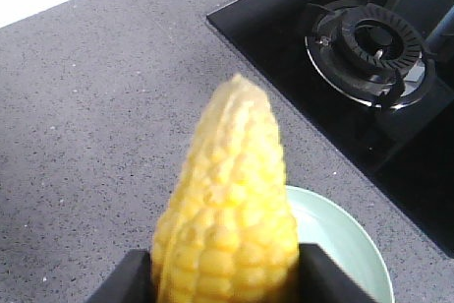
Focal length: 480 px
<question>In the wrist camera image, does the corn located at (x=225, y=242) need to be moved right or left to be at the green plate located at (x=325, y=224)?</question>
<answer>Right.</answer>
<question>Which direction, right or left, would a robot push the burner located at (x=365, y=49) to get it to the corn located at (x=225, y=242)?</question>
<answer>Left.</answer>
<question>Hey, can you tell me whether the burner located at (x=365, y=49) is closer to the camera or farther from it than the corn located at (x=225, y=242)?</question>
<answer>Farther.</answer>
